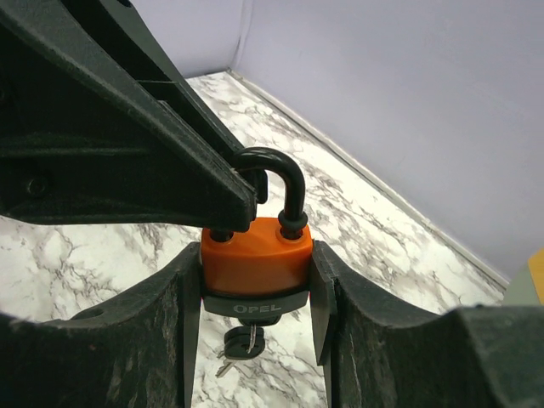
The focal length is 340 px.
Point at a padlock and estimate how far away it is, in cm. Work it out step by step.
Position in the image: (253, 268)
Edges: (202, 233), (309, 233)
Apparent span = 309 − 202 = 107 px
Physical span ≈ 4.1 cm
Distance = focal length × physical span / apparent span = 340 × 4.1 / 107 = 13.0 cm
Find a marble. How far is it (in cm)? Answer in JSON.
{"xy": [61, 271], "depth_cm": 39.2}
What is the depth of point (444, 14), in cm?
49.8
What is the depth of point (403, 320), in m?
0.06
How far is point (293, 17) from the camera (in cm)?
68.3
